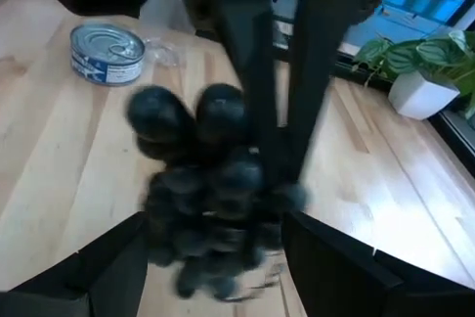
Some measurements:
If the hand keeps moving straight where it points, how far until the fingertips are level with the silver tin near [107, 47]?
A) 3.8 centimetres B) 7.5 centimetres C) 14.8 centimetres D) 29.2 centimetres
D
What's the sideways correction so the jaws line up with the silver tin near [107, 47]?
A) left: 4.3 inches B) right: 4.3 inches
A
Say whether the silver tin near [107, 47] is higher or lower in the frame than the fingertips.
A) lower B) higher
B
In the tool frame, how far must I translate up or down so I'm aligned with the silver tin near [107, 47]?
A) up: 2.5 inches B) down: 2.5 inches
A
